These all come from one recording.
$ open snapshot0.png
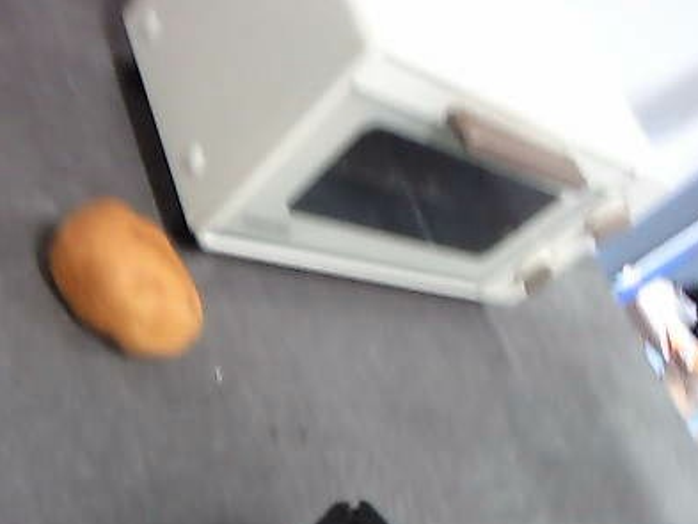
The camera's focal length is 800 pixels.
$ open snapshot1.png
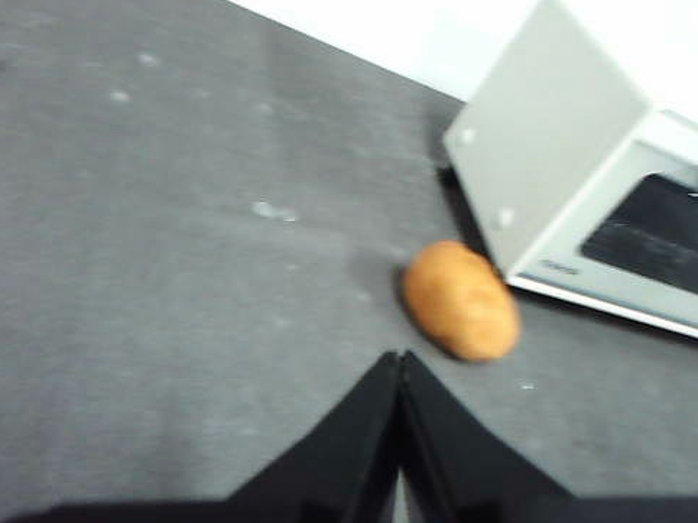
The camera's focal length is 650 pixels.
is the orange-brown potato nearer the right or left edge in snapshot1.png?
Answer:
right
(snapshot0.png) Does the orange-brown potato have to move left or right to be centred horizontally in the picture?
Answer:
right
